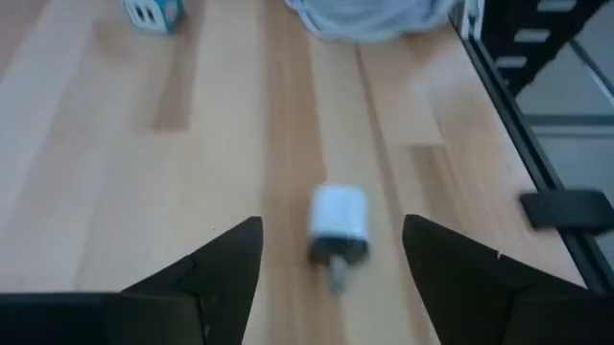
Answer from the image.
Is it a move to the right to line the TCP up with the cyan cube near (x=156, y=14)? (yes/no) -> no
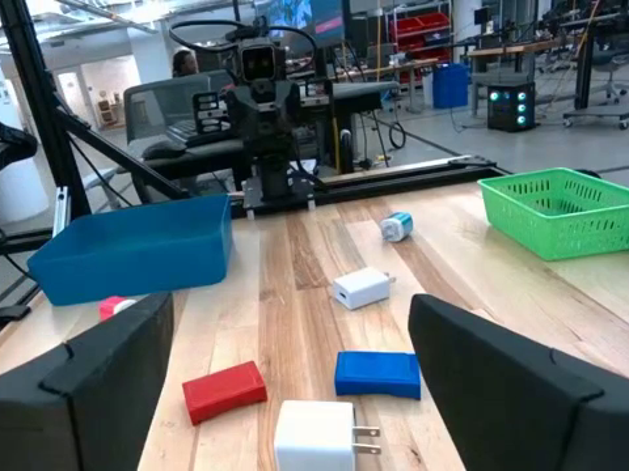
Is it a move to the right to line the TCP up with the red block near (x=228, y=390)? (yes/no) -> no
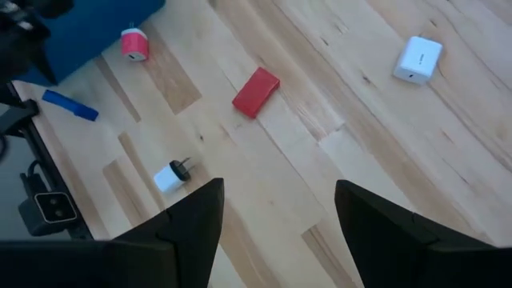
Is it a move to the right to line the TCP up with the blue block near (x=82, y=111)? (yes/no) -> no
